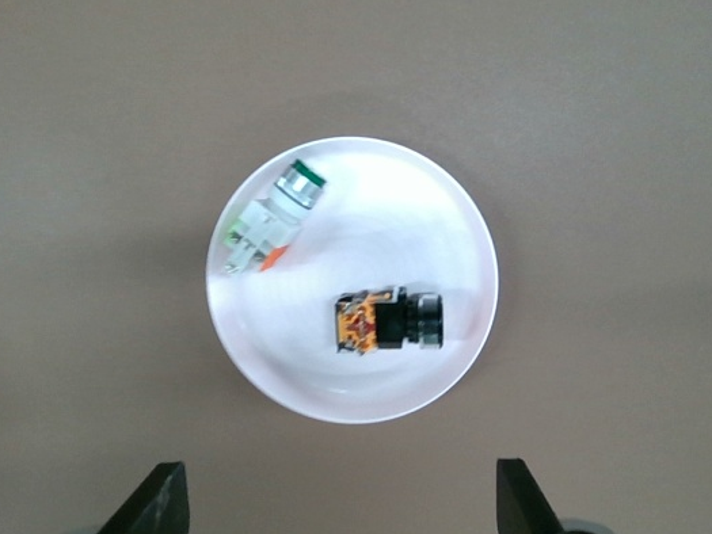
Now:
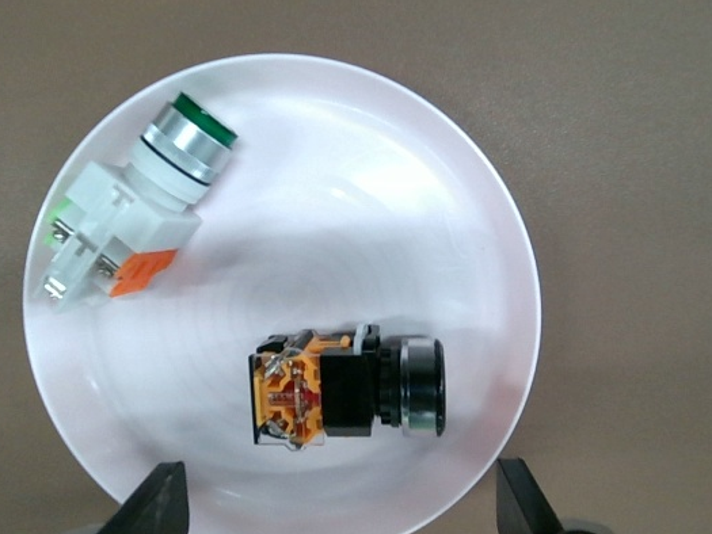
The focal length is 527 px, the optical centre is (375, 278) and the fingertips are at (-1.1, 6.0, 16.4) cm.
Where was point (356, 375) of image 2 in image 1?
[394, 314]
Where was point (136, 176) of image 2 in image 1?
[274, 206]
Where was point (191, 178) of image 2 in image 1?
[303, 206]
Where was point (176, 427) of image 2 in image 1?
[289, 348]
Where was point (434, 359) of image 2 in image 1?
[437, 306]
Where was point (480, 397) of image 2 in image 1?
[465, 327]
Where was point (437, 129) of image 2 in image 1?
[439, 177]
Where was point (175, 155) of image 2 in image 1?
[294, 194]
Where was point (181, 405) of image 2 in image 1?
[291, 335]
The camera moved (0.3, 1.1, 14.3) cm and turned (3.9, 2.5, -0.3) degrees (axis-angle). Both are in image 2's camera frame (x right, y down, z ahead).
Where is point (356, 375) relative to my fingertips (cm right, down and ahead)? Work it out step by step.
Match in image 1: (394, 314)
Lens distortion: small
Corrected for the turn = (394, 314) rotated by (-3.9, -2.5, 0.3) degrees = (371, 350)
Shift in y = 350 − 375 = -25 px
Pixels from centre = 350 − 278 = 72 px
Depth = (focal length × move down − pixels from centre × move ahead) ÷ shift = (527 × 1.1 − 72 × 14.3) ÷ (-25) = (579.7 − 1029.6) ÷ (-25) = -449.9 ÷ (-25) = 18.0 cm
Right of the camera = (x − centre x) × depth ÷ focal length = (356 − 375) × 18.0 ÷ 527 = -0.6 cm
Down from the camera = (y − centre y) × depth ÷ focal length = (375 − 278) × 18.0 ÷ 527 = 3.3 cm
Offset = (right, down, depth) − fingertips = (-0.6, 3.3, 18.0) − (-1.1, 6.0, 16.4) = (0.5, -2.7, 1.6) cm
Would closing now pinch that exact spot? no
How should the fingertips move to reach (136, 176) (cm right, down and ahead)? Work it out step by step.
Match in image 1: (274, 206)
Lens distortion: small
Corrected for the turn = (274, 206) rotated by (-3.9, -2.5, 0.3) degrees = (251, 241)
Shift in x = 251 − 136 = 115 px
Pixels from centre = 251 − 375 = -124 px
Depth = (focal length × move right − pixels from centre × move ahead) ÷ shift = (527 × 0.3 − (-124) × 14.3) ÷ 115 = (158.1 − (-1773.2)) ÷ 115 = 1931.3 ÷ 115 = 16.8 cm
Right of the camera = (x − centre x) × depth ÷ focal length = (136 − 375) × 16.8 ÷ 527 = -7.6 cm
Down from the camera = (y − centre y) × depth ÷ focal length = (176 − 278) × 16.8 ÷ 527 = -3.3 cm
Offset = (right, down, depth) − fingertips = (-7.6, -3.3, 16.8) − (-1.1, 6.0, 16.4) = (-6.5, -9.3, 0.4) cm
Would closing now pinch that exact spot? no
